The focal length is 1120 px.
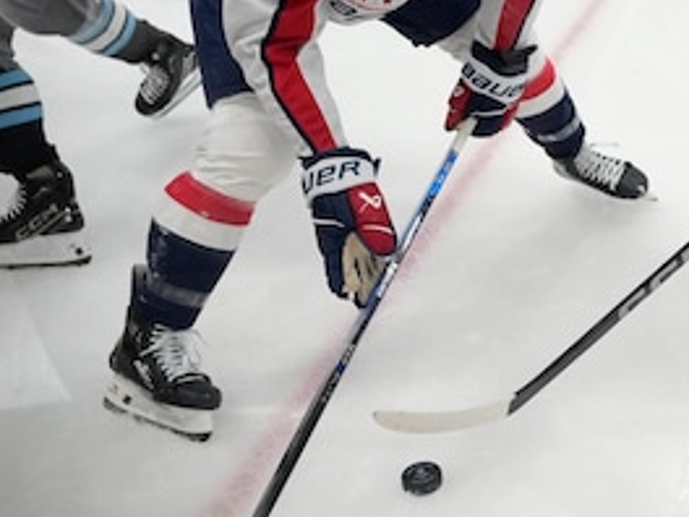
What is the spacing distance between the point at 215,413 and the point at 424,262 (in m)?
0.58

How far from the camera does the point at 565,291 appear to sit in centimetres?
226

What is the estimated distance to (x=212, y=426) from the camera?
2055 millimetres

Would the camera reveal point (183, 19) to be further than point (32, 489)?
Yes

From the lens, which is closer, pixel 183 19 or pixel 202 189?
pixel 202 189

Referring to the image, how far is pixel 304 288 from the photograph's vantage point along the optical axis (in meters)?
2.41

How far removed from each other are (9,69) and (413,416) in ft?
4.13

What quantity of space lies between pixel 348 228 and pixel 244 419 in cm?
44

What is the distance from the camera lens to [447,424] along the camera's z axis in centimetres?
188

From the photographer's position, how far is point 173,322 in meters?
2.05

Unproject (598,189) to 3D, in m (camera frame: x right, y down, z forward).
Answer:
(0.58, -0.16, 2.51)

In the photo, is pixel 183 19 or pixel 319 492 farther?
pixel 183 19

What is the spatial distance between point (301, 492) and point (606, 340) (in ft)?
2.08

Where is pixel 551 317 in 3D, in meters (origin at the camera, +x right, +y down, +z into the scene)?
(0.41, 0.12, 2.19)

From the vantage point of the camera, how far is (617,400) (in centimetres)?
196

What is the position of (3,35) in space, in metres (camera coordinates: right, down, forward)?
(-0.73, -0.49, 2.58)

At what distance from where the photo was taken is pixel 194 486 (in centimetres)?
194

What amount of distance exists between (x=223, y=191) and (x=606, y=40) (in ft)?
6.01

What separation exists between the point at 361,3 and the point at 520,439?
0.81 metres

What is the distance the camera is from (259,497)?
1.89 meters

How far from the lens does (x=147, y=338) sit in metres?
2.07
